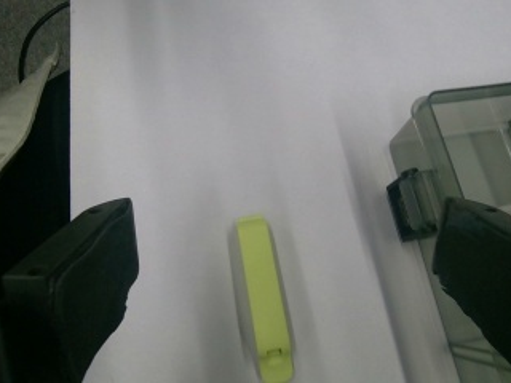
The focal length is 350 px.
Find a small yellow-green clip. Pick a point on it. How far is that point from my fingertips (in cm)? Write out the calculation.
Where the fingertips would meet: pixel (280, 211), depth ~ 11.2 cm
Small yellow-green clip: pixel (264, 291), depth ~ 14.1 cm
Forward = object depth - fingertip depth = 14.1 - 11.2 = 2.9 cm
Right of the fingertips ~ -0.4 cm
Down from the fingertips ~ 3.4 cm
Distance = sqrt(forward**2 + right**2 + down**2) = sqrt(2.9**2 + (-0.4)**2 + 3.4**2) = 4.5 cm
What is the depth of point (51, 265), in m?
0.062
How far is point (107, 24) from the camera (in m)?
0.189
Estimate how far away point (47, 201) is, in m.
0.257
